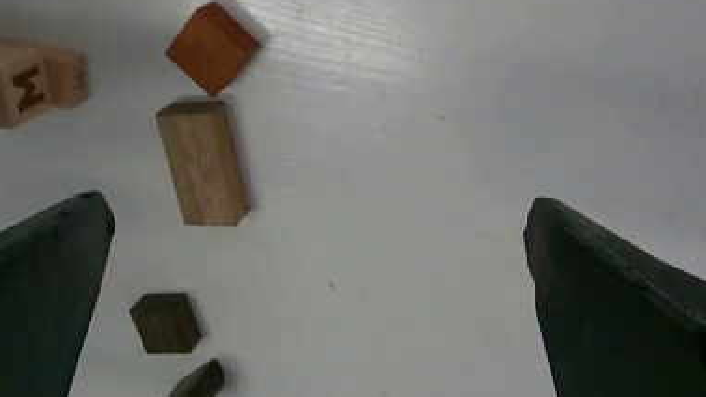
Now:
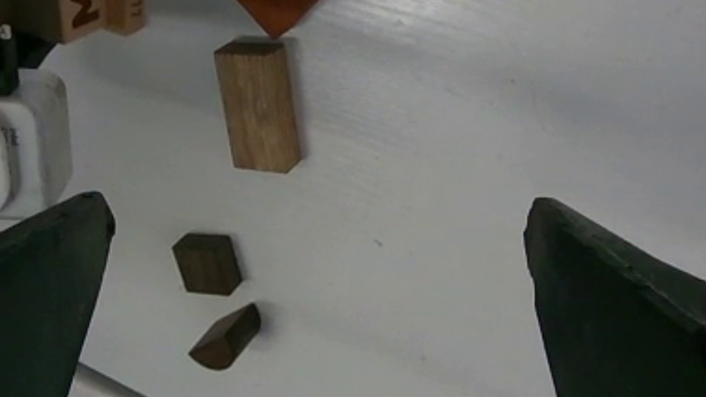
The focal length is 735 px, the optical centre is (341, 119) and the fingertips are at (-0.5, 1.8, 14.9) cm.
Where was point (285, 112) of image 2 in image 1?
[229, 166]
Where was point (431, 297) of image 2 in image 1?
[390, 334]
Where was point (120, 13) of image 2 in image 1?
[63, 88]
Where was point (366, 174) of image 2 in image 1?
[313, 218]
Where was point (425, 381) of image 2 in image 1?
out of view
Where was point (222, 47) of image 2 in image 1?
[164, 109]
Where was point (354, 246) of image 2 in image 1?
[310, 292]
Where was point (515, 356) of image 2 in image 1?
[479, 385]
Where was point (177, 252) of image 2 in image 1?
[135, 315]
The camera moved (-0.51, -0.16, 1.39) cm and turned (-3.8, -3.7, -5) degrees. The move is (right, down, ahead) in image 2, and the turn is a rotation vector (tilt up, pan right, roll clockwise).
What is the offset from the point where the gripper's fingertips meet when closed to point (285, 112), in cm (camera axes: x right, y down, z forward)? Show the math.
Match in image 1: (229, 166)
Lens distortion: small
With the camera's turn undone = (229, 166) rotated by (3.8, 3.7, 5) degrees = (276, 109)
Disparity in x = 276 - 285 = -9 px, too small to triangulate
Depth by eye: about 33.4 cm
Right of the camera = (x - centre x) * depth / focal length = (285 - 341) * 33.4 / 735 = -2.5 cm
Down from the camera = (y - centre y) * depth / focal length = (112 - 119) * 33.4 / 735 = -0.3 cm
From the fingertips = (right, down, depth) - fingertips = (-2.5, -0.3, 33.4) - (-0.5, 1.8, 14.9) = (-2.0, -2.1, 18.5) cm
Between the fingers? no
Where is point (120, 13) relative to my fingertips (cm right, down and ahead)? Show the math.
Match in image 1: (63, 88)
Lens distortion: small
With the camera's turn undone = (63, 88) rotated by (3.8, 3.7, 5) degrees = (120, 18)
Disparity in y = 18 - 13 = 5 px, too small to triangulate
Depth by eye: about 34.1 cm
Right of the camera = (x - centre x) * depth / focal length = (120 - 341) * 34.1 / 735 = -10.3 cm
Down from the camera = (y - centre y) * depth / focal length = (13 - 119) * 34.1 / 735 = -4.9 cm
From the fingertips = (right, down, depth) - fingertips = (-10.3, -4.9, 34.1) - (-0.5, 1.8, 14.9) = (-9.8, -6.7, 19.2) cm
Between the fingers? no
